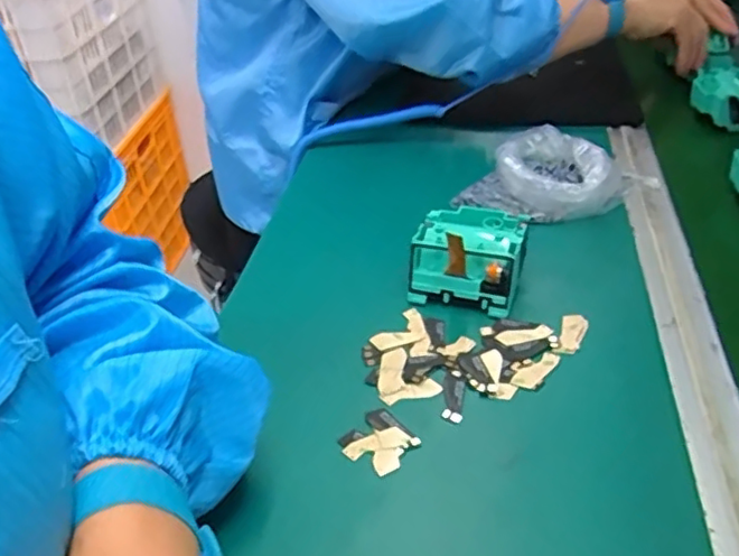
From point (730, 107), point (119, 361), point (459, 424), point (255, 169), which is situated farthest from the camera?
point (255, 169)

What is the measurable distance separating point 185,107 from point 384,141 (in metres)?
1.144

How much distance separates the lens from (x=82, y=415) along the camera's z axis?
0.277 m

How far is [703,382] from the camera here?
0.406 meters

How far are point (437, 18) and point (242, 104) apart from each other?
254mm

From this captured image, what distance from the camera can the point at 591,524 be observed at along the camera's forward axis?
1.117 ft

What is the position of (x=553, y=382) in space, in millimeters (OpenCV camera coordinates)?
(113, 64, 415)

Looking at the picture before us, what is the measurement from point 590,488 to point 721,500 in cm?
6.3

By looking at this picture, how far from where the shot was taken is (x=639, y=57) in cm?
81.6

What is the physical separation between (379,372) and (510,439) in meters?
0.091

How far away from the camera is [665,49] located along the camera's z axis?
79.6 centimetres

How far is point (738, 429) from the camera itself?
37.8 cm

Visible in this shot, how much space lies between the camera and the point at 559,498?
1.158 feet

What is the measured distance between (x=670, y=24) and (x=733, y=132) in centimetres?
13.2

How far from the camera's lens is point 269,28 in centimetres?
73.0

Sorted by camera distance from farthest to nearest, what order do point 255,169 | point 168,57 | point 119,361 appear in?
point 168,57, point 255,169, point 119,361

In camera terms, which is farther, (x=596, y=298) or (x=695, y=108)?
(x=695, y=108)

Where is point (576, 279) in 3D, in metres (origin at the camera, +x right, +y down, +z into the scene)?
(0.152, 0.001, 0.500)

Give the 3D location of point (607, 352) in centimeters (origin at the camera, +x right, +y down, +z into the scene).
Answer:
(15.2, 4.8, 43.3)

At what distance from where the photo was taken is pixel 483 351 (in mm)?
436

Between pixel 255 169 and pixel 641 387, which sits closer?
pixel 641 387

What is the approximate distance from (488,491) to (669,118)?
0.533 metres

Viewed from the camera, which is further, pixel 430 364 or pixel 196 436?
pixel 430 364
